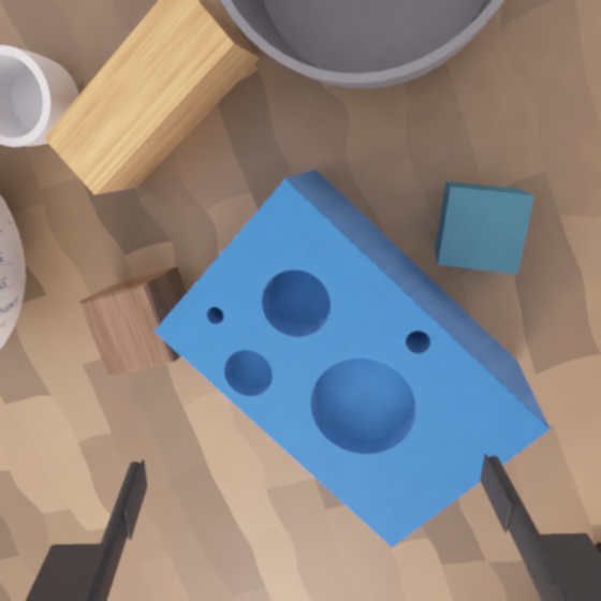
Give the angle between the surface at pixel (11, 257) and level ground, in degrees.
77°
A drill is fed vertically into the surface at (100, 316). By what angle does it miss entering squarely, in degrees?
0°
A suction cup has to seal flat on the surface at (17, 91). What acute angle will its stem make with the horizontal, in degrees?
88°
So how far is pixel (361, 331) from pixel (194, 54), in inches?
6 inches
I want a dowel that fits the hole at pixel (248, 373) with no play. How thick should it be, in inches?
1 inch
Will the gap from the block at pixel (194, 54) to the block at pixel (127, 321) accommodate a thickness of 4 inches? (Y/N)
N
